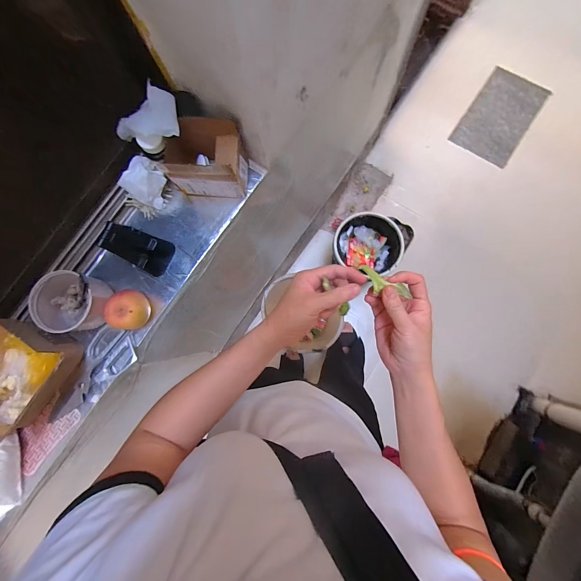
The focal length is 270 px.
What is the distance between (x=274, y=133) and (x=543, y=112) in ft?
6.707

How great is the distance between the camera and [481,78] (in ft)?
4.504

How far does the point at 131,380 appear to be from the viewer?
1.944ft

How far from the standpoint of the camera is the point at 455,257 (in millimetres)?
1417

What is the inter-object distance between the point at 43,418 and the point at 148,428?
1.240 feet

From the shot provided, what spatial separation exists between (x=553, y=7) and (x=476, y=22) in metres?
0.500

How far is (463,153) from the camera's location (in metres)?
1.393

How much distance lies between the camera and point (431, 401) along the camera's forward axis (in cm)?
31.8

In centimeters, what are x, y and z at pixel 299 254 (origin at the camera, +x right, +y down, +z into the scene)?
(4.5, -17.2, 131.1)

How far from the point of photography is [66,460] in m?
0.548

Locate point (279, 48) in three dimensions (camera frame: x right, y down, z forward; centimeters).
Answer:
(-1.6, -33.9, 38.5)

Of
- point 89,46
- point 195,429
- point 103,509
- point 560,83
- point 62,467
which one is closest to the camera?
point 103,509

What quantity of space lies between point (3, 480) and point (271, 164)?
745mm

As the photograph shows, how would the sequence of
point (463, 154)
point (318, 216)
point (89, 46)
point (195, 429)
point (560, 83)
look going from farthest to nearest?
point (560, 83) → point (463, 154) → point (318, 216) → point (89, 46) → point (195, 429)

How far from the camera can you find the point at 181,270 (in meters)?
0.557

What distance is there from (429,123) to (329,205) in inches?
28.62

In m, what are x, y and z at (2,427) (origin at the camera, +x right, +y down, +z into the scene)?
(-0.498, 0.237, 0.475)

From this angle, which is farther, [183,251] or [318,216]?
[318,216]

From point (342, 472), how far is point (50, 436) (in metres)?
0.585

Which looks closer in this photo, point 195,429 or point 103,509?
point 103,509

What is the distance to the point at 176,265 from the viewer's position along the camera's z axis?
0.558 meters

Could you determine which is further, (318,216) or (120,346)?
(318,216)

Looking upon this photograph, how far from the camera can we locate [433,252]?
1448mm
